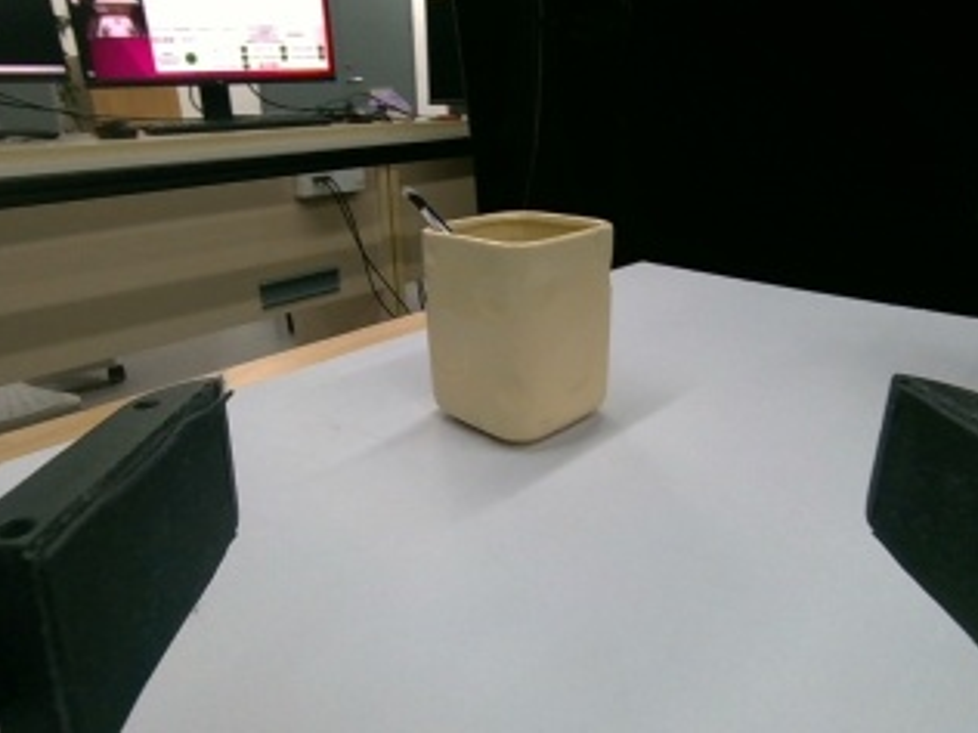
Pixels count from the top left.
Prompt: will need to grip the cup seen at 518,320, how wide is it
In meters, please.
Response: It's about 0.096 meters across.

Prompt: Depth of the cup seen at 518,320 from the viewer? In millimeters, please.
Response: About 326 millimeters from the camera.

